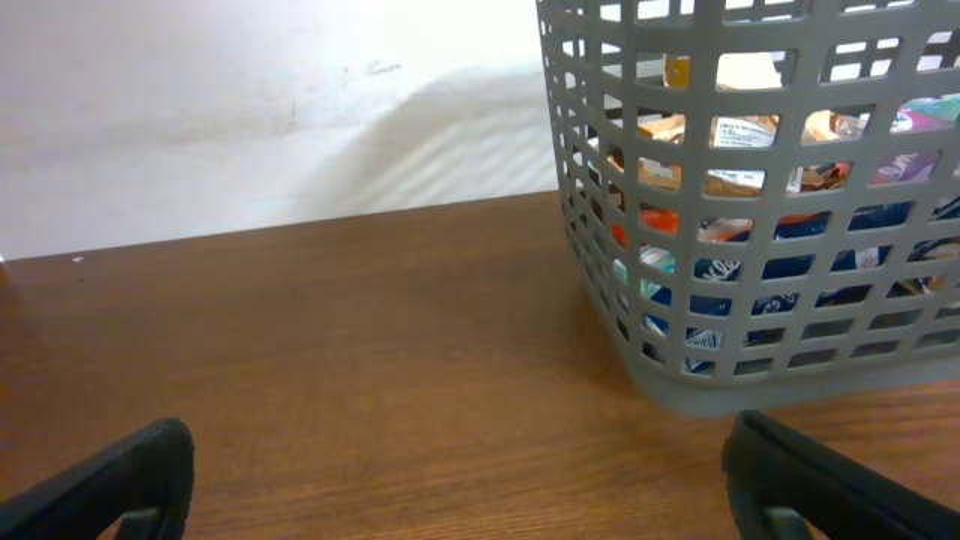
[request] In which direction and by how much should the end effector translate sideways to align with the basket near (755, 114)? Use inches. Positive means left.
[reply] -4.0
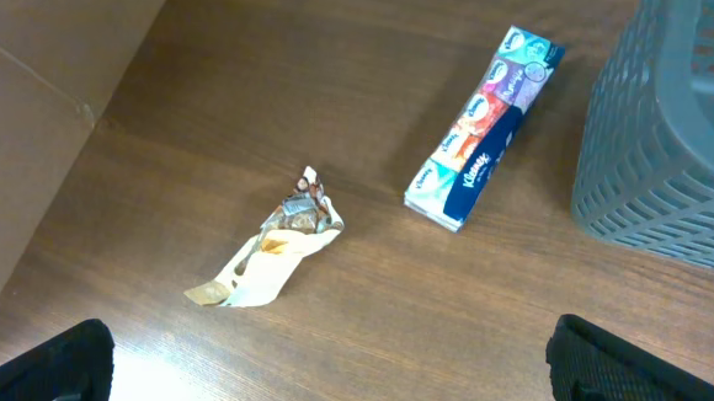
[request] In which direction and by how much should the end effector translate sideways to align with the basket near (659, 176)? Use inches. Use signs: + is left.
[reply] -8.2
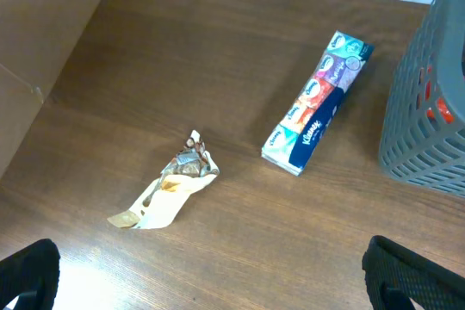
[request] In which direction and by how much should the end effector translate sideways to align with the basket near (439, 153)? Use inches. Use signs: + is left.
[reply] -8.9
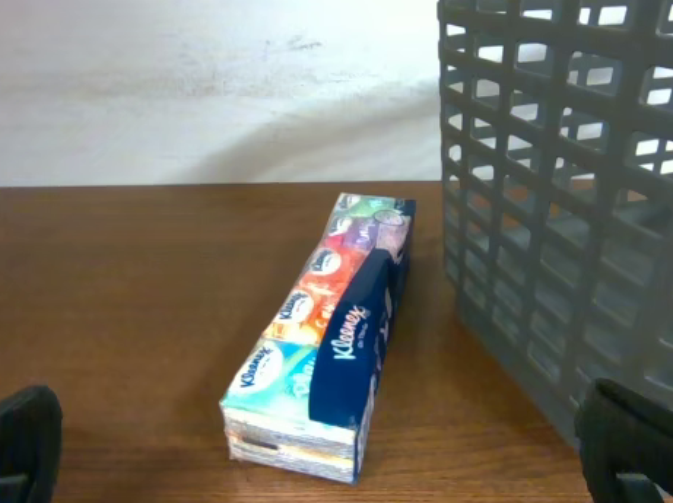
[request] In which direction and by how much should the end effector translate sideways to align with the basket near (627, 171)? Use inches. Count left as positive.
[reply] -4.2
